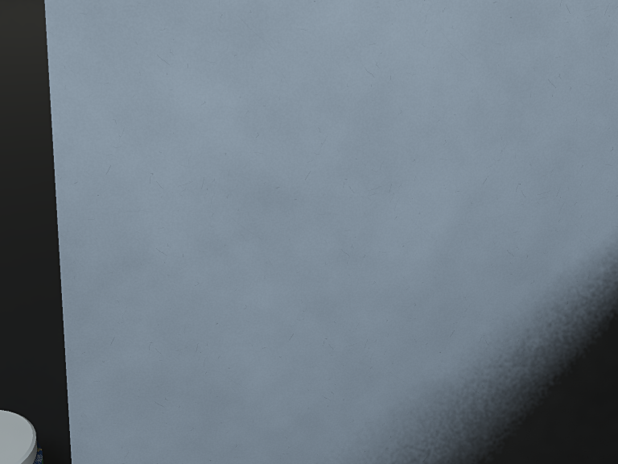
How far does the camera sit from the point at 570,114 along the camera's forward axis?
29.5cm

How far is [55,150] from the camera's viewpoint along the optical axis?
0.261 metres

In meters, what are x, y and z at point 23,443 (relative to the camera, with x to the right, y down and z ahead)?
(-0.200, 0.148, 0.488)

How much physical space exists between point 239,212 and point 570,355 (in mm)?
189

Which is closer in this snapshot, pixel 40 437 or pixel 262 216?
pixel 262 216

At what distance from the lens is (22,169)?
1.344 metres

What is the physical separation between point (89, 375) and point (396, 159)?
163mm

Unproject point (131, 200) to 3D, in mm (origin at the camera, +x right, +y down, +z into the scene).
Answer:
(-70, -12, 275)

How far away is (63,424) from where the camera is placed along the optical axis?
718 mm

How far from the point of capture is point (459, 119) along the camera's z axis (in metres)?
0.286

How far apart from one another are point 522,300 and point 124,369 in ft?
0.615

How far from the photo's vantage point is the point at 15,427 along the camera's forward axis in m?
0.502

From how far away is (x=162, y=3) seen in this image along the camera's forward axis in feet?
0.808

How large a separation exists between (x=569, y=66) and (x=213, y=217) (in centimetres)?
15.8

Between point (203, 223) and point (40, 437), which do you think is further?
point (40, 437)

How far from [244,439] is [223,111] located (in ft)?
0.534

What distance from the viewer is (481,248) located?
1.035 ft

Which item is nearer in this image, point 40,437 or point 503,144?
point 503,144

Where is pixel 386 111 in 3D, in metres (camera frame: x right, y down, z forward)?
(0.031, -0.048, 0.279)

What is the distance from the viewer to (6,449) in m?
0.481
